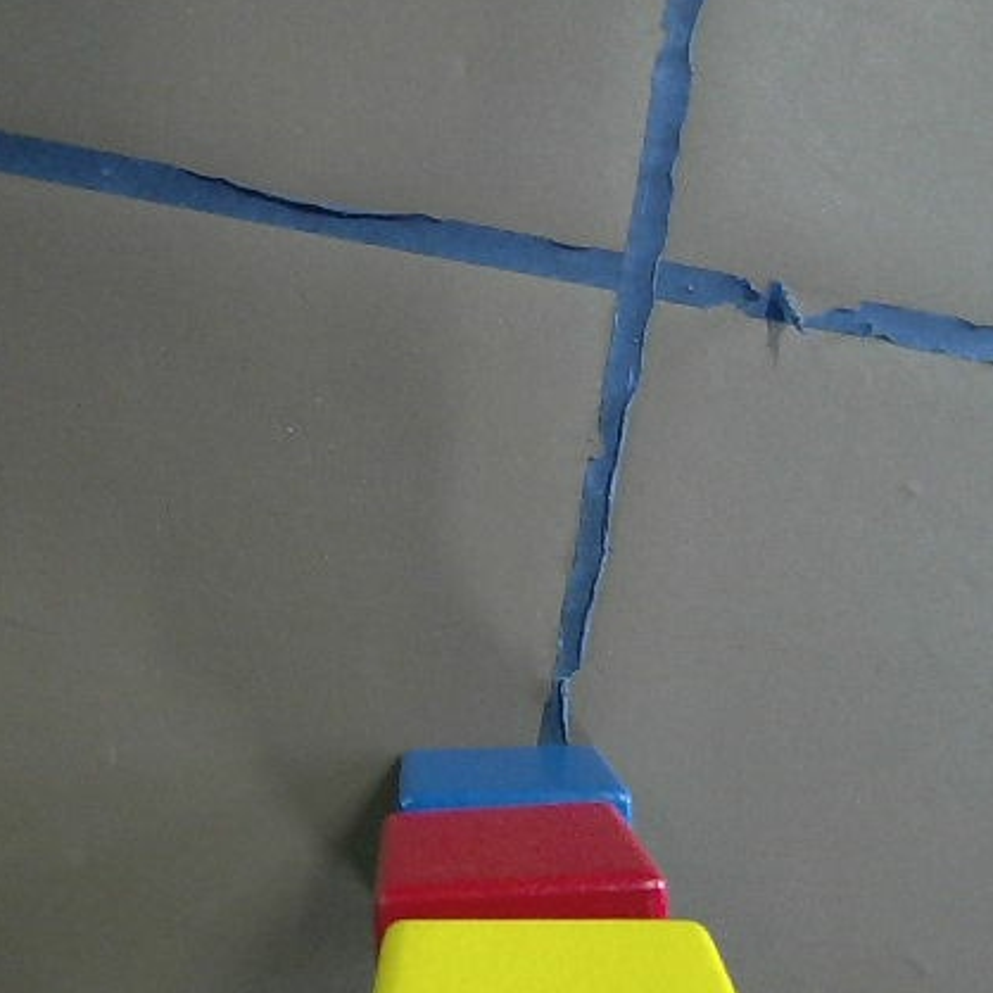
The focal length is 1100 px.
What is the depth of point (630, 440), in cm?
28.3
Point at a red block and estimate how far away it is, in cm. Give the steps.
Location: (519, 863)
Edge pixels: (379, 877), (649, 856)
Size in the image = √((649 − 379)² + (877 − 856)²) = 271 px
Actual size ≈ 4.8 cm
Depth = focal length × actual size ÷ size in the image = 1100 × 4.8 ÷ 271 = 19.5 cm
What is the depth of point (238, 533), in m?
0.28
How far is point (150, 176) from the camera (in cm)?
27.1
